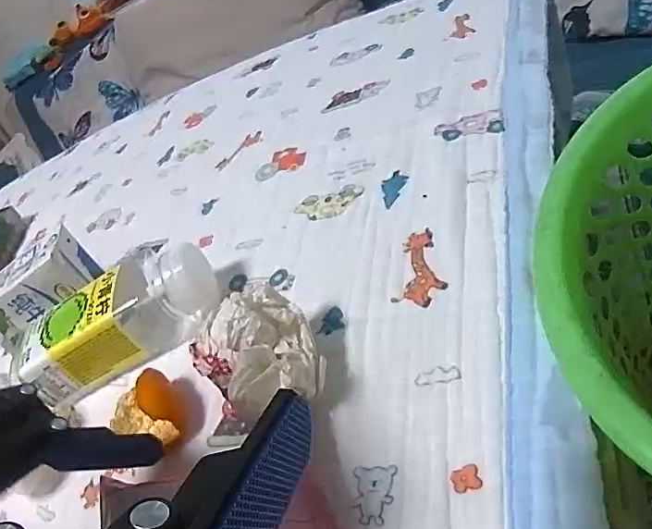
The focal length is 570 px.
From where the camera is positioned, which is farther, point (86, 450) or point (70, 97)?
point (70, 97)

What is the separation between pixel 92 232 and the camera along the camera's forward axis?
1.753 ft

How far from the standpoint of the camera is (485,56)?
41.0cm

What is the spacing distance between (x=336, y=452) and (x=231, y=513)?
16.0 cm

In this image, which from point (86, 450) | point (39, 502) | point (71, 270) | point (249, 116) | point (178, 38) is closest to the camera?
point (86, 450)

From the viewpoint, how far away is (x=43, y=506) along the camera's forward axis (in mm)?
312

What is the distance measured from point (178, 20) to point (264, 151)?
38.33 inches

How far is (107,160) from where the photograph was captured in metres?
0.664

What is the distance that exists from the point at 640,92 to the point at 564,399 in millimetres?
166

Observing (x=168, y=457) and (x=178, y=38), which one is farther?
(x=178, y=38)

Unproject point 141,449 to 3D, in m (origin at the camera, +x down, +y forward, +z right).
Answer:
(0.081, 0.239, -0.087)

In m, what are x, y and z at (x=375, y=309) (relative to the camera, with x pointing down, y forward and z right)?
(0.022, 0.283, 0.025)

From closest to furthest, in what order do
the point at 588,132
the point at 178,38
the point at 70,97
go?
the point at 588,132, the point at 178,38, the point at 70,97

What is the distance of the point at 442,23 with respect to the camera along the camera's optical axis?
1.608ft

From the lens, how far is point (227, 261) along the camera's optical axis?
1.245 feet

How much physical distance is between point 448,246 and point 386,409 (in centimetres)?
9.4

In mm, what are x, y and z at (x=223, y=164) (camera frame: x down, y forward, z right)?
(-84, 484, -91)

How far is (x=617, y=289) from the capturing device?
10.10 inches

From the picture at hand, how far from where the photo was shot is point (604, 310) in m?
0.238

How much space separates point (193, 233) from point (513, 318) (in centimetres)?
26.8

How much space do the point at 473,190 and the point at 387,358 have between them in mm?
110

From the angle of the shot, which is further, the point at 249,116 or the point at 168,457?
the point at 249,116

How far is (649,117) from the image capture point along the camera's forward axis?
0.254m
